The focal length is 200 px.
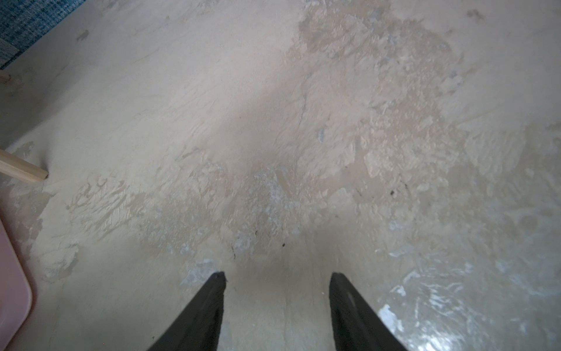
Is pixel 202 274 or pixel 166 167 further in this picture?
pixel 166 167

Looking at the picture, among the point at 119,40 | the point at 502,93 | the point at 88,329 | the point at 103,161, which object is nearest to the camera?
the point at 502,93

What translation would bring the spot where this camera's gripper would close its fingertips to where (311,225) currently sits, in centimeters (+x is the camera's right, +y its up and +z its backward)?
(2.3, 1.7, -4.3)

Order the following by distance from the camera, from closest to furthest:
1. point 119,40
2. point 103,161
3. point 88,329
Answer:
point 88,329
point 103,161
point 119,40

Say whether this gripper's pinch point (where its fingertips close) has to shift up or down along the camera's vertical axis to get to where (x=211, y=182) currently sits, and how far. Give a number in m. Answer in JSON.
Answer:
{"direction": "up", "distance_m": 0.044}

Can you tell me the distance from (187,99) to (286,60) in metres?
0.10

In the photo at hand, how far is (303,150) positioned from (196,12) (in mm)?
208

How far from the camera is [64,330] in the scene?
16.8 centimetres

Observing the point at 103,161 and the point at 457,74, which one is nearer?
the point at 457,74

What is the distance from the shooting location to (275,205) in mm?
148

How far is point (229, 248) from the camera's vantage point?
149 millimetres

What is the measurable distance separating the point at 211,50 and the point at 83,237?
212 mm

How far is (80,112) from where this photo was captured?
23.6 centimetres

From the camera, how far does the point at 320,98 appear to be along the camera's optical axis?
0.526ft

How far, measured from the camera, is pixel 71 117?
238 mm

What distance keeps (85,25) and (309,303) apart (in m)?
0.44

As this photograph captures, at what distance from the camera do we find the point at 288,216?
5.66 inches

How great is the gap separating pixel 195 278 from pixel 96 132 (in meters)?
0.20

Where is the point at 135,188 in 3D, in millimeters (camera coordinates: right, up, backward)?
(-135, -13, -186)

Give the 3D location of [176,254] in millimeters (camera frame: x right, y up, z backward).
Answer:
(-82, -61, -159)

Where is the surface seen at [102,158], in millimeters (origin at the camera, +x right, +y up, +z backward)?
(-185, 15, -207)

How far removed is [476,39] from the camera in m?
0.14

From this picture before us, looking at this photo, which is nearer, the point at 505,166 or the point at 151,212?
the point at 505,166

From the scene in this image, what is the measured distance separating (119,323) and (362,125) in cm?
23.8

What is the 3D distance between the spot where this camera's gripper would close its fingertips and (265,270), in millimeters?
46

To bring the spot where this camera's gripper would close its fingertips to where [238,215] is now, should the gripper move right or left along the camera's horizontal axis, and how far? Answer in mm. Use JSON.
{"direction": "left", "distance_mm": 31}

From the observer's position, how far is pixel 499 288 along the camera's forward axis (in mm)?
106
